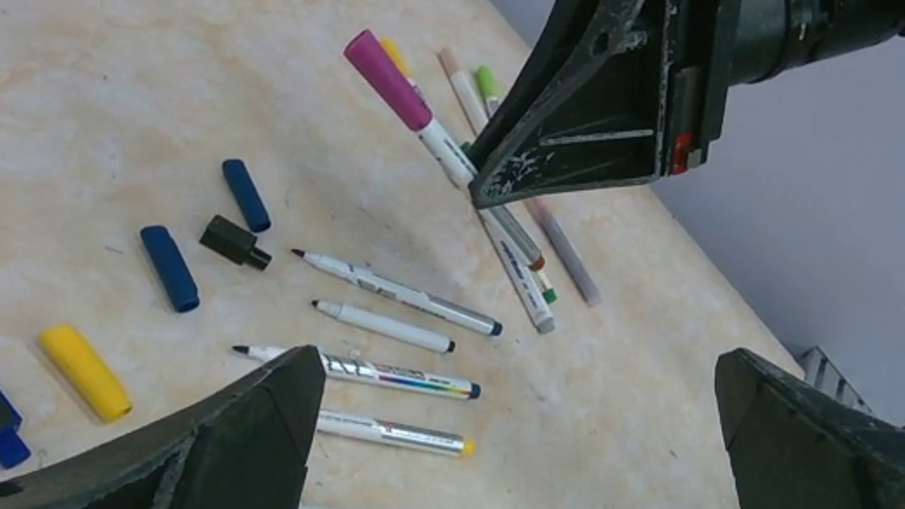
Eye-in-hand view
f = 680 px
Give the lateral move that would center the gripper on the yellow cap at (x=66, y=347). 0.172 metres to the left.
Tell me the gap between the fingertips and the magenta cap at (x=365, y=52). 0.134 metres.
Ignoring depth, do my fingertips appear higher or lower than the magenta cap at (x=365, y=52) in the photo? Lower.
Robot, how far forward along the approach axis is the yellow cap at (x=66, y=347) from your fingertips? 0.060 metres.
